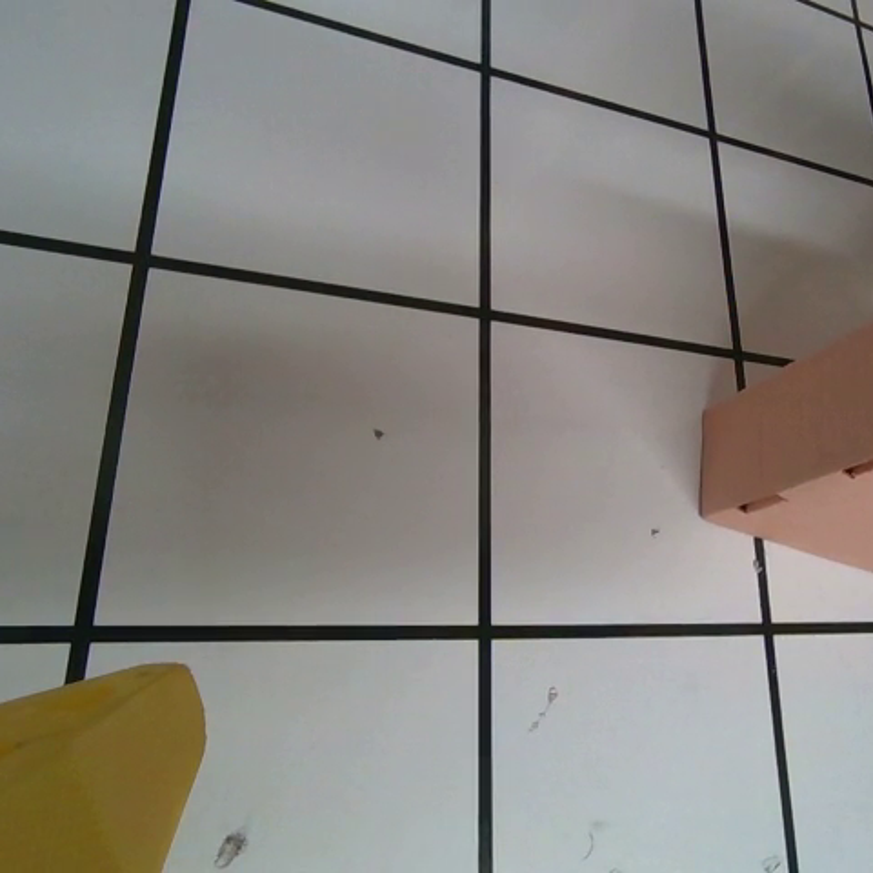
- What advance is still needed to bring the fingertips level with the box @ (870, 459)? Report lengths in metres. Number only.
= 0.089
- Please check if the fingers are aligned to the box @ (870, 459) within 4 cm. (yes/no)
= no
